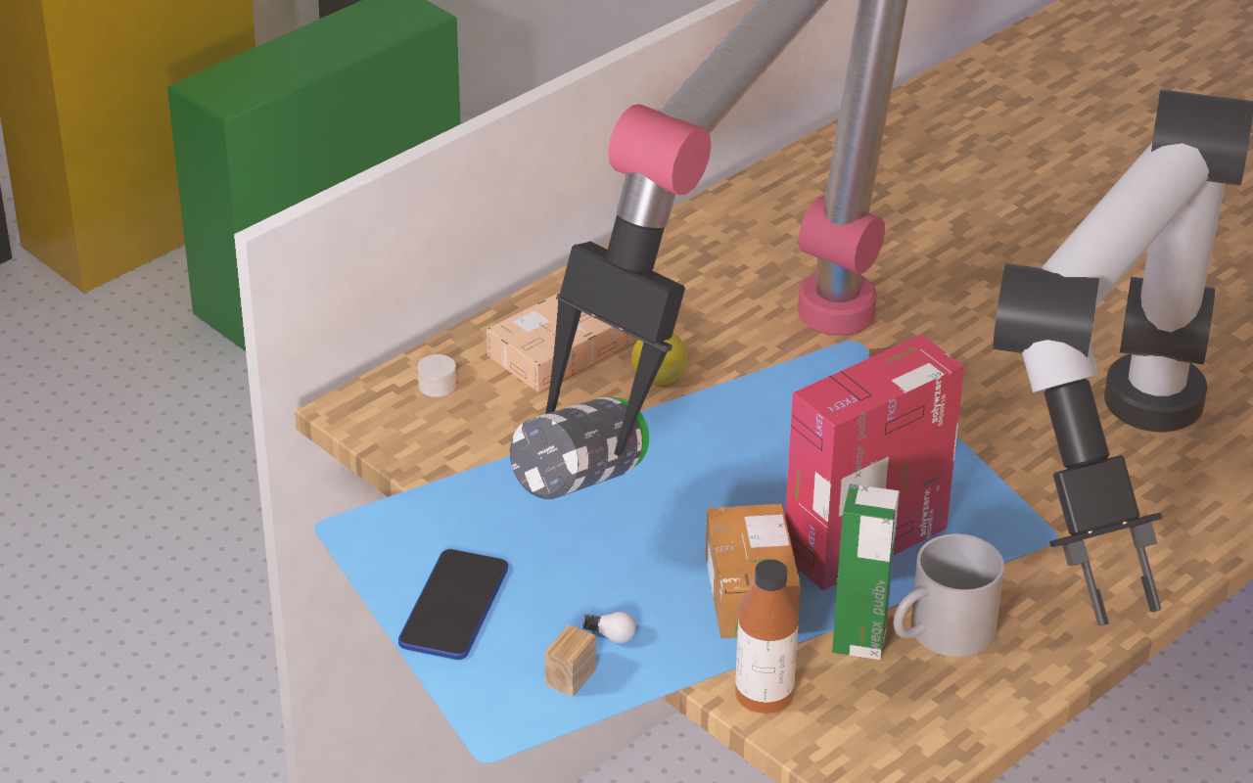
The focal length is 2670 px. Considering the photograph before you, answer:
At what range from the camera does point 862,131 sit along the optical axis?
2.902 meters

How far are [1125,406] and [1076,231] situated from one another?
39.7 centimetres

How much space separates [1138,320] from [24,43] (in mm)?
2276

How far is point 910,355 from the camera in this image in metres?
2.642

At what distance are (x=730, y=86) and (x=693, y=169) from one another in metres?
0.099

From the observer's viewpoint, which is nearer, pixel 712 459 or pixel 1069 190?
pixel 712 459

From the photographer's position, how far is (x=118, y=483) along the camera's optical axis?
168.39 inches

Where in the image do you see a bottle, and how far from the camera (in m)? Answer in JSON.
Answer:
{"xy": [766, 641], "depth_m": 2.492}

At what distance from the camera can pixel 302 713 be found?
3.250 metres

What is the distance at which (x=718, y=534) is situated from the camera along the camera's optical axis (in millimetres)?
2653

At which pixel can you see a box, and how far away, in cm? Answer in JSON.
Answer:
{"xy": [864, 571], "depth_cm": 254.1}

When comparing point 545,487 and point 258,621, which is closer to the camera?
point 545,487

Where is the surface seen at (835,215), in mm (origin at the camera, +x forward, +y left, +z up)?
(2955, -231, 195)

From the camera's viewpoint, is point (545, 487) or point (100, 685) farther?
point (100, 685)

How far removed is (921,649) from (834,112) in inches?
41.06

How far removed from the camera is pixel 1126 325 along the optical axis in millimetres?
2832

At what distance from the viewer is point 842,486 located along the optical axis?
2612 mm

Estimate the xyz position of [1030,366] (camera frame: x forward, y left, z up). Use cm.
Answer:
(252.5, -38.2, 2.4)

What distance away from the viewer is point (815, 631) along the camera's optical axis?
2.639m
